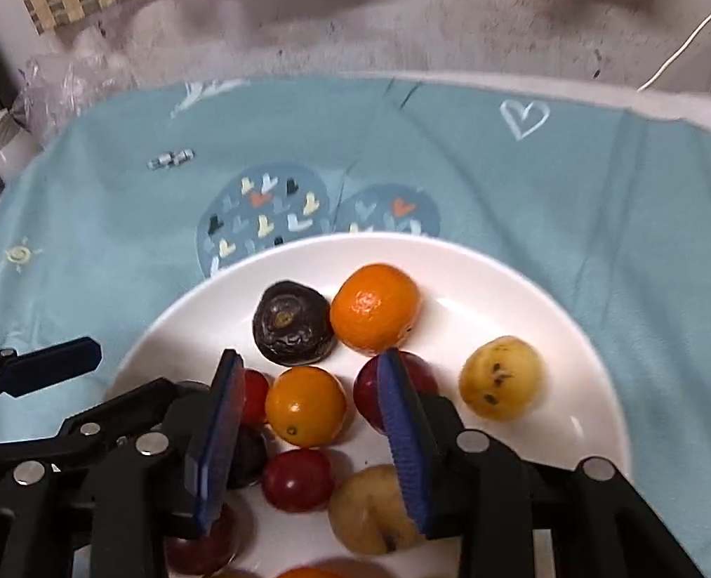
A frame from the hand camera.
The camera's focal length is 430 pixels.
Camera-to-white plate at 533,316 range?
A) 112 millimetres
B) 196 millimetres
B
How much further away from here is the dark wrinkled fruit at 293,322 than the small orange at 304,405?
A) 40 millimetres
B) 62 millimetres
A
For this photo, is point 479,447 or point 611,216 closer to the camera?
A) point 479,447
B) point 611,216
A
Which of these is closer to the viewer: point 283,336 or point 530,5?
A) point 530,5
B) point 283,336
B
